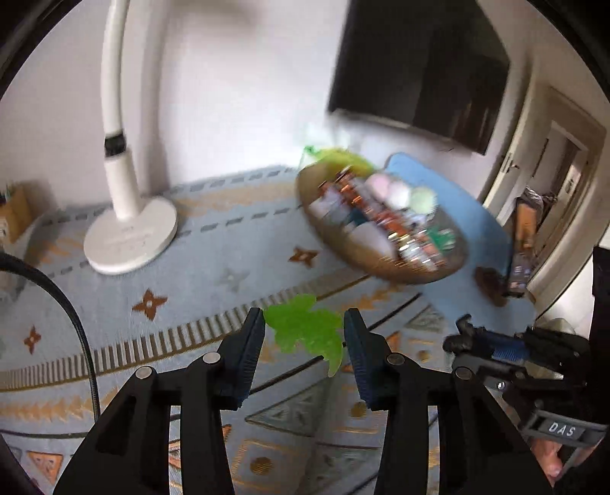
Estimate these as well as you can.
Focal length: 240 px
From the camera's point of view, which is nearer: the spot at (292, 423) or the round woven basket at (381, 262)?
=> The spot at (292, 423).
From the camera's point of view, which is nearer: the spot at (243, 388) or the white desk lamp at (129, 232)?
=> The spot at (243, 388).
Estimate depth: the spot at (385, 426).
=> 15.7 cm.
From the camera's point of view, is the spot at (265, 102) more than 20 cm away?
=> Yes.
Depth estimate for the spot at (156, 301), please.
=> 21.2 cm.
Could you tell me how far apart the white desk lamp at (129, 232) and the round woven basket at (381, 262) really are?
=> 31.8 cm.
